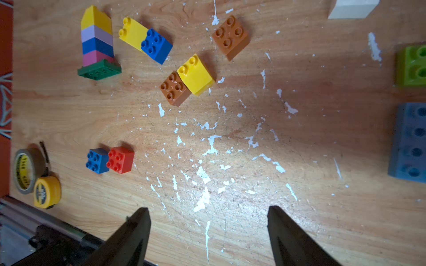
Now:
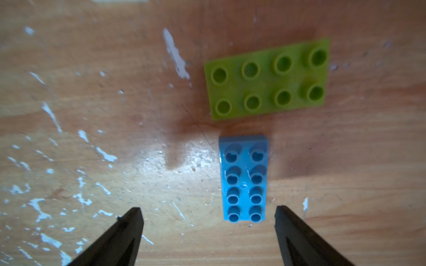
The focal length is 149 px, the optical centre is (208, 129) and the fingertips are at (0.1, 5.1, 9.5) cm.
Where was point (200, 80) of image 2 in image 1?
[390, 62]
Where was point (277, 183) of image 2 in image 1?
out of view
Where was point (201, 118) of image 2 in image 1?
[384, 88]
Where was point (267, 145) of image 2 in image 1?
out of view
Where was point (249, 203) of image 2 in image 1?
out of view
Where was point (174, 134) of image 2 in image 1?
[355, 98]
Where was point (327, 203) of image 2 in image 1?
out of view
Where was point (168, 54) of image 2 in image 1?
[368, 46]
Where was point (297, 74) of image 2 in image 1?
out of view
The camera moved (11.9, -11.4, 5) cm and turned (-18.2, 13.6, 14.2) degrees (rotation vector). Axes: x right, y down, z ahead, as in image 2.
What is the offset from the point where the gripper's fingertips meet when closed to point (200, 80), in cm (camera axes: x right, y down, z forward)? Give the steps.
Same point in image 1: (390, 62)
Lens distortion: small
With the camera's turn undone = (390, 62) rotated by (18.2, -13.6, -14.2) degrees = (326, -24)
Parallax in x = 326 - 200 = 126 px
Pixels from centre = 326 - 208 = 118 px
Depth = (focal length · move right - pixels from centre · move ahead) / parallax = (149 · 11.9 - 118 · 5) / 126 = (1773.1 - 590) / 126 = 1183.1 / 126 = 9.4 cm
Right of the camera ≈ -0.5 cm
Down from the camera ≈ -2.9 cm
From the fingertips = (right, down, depth) - fingertips = (-0.5, -2.9, 9.4) - (0.1, 5.1, 9.5) = (-0.6, -8.0, -0.1) cm
Is that point where the fingertips would close? no
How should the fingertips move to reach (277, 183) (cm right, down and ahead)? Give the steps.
Same point in image 1: out of view, so can't triangulate
Depth ≈ 11.5 cm
Right of the camera ≈ 5.3 cm
Down from the camera ≈ 3.9 cm
From the fingertips = (right, down, depth) - fingertips = (5.3, 3.9, 11.5) - (0.1, 5.1, 9.5) = (5.2, -1.2, 2.0) cm
Is that point where the fingertips would close? no
